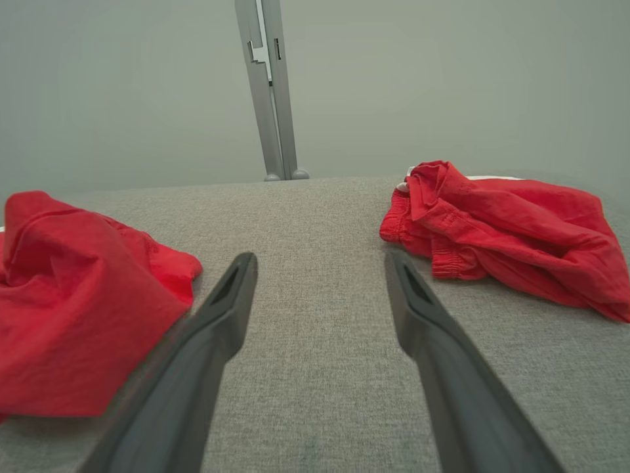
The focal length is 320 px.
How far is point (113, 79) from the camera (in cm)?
57.3
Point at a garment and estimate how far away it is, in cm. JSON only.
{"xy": [52, 309], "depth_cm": 15.8}
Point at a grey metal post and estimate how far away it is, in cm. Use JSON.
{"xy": [269, 92], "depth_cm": 59.7}
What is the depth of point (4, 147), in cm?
64.1
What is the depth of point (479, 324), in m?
0.202
